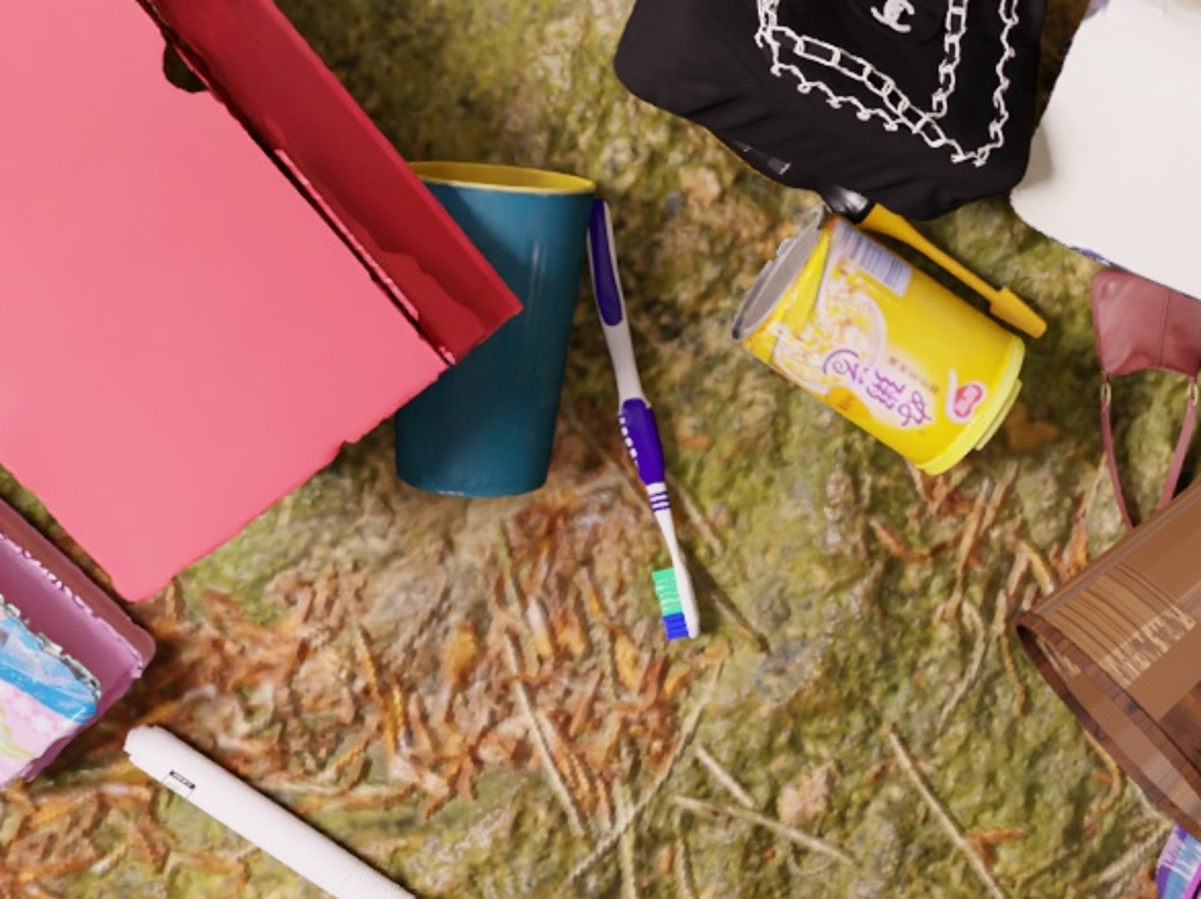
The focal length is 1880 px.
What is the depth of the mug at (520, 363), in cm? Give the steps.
Edges: (505, 165), (480, 499)
Actual size ≈ 13.0 cm
Apparent size = √((505 − 480)² + (499 − 165)²) = 335 px
Depth = focal length × actual size ÷ apparent size = 1880 × 13.0 ÷ 335 = 73.0 cm
